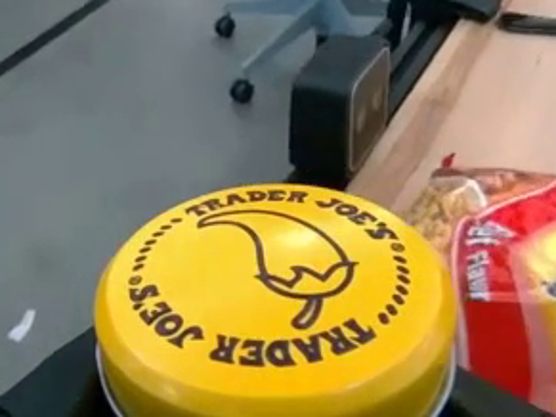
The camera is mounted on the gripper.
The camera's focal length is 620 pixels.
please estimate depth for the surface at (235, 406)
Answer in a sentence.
The estimated depth of the surface at (235, 406) from the camera is 6.5 cm.

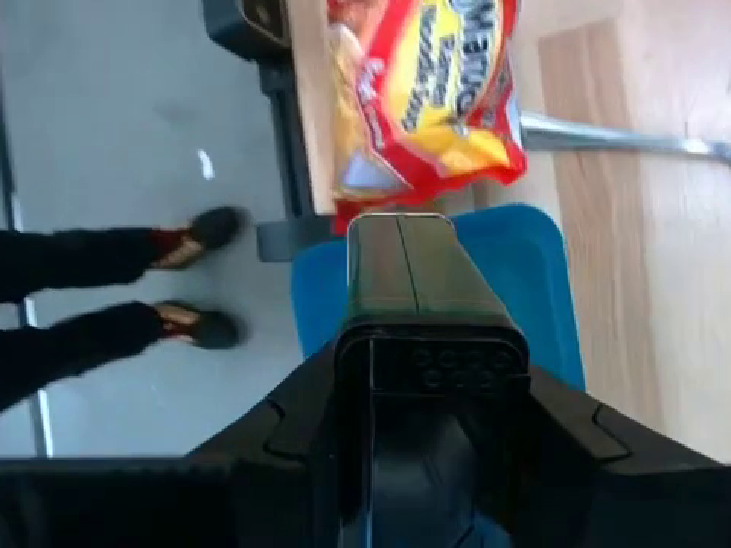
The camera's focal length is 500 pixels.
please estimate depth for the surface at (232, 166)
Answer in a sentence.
The estimated depth of the surface at (232, 166) from the camera is 130.2 cm.

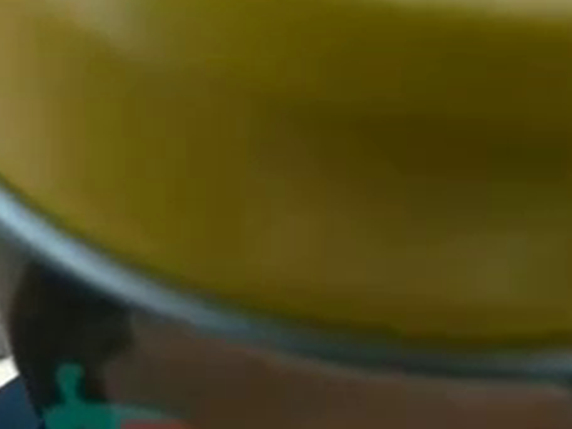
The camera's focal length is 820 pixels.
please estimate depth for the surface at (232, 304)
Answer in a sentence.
The estimated depth of the surface at (232, 304) from the camera is 4.6 cm.

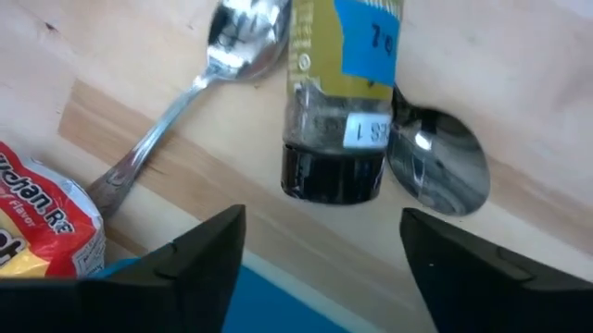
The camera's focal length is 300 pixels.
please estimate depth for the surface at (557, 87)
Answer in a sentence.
The estimated depth of the surface at (557, 87) from the camera is 13.4 cm.

